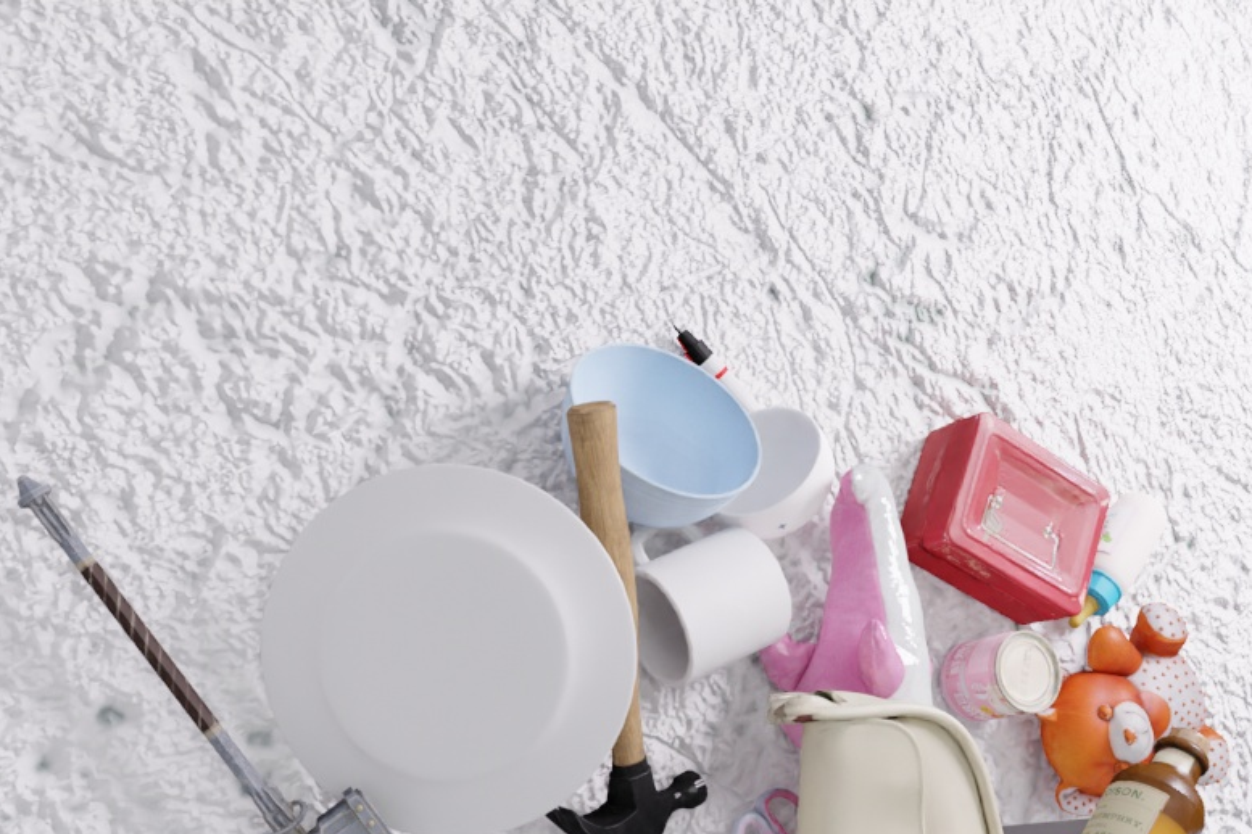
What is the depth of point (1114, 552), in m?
1.252
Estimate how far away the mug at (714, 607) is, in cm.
106.8
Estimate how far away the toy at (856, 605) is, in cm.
111.8
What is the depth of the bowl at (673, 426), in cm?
106.3
